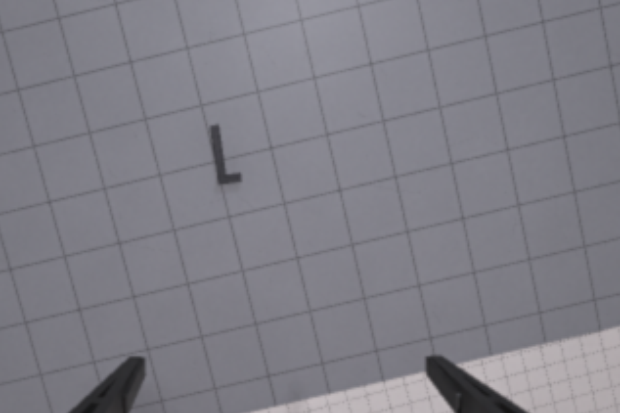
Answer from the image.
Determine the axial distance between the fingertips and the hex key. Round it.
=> 14 centimetres.
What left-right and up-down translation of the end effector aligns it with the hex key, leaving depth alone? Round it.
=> 3 centimetres left and 5 centimetres up.
